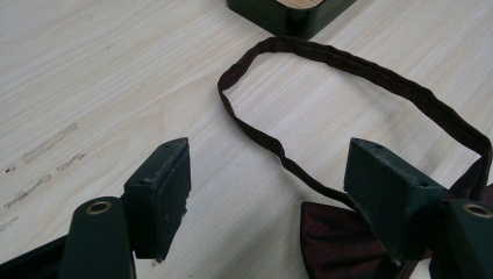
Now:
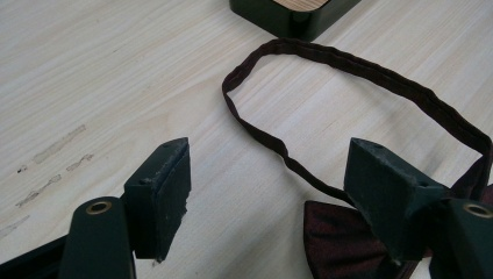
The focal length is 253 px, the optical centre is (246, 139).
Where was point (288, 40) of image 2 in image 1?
[285, 38]
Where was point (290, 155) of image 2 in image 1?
[286, 155]
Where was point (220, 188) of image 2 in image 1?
[215, 189]
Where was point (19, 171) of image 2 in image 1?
[7, 171]
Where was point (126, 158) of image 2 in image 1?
[119, 158]
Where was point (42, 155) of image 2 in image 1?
[32, 154]
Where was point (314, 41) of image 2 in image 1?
[311, 39]
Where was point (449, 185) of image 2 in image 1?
[447, 186]
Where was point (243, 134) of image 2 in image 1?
[239, 133]
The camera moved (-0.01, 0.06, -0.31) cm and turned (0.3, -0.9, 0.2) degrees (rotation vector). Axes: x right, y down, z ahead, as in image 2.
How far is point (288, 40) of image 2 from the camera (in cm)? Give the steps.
In image 1: (285, 38)
Lens distortion: small
Corrected for the turn = (285, 38) rotated by (-0.3, 0.9, -0.2) degrees = (289, 39)
Disparity in x = 289 - 288 = 1 px, too small to triangulate
Depth by eye: about 20.4 cm
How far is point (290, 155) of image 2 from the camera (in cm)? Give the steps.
In image 1: (286, 155)
Lens distortion: small
Corrected for the turn = (286, 155) rotated by (-0.3, 0.9, -0.2) degrees = (290, 156)
Disparity in y = 156 - 155 = 1 px, too small to triangulate
Depth by eye: about 16.4 cm
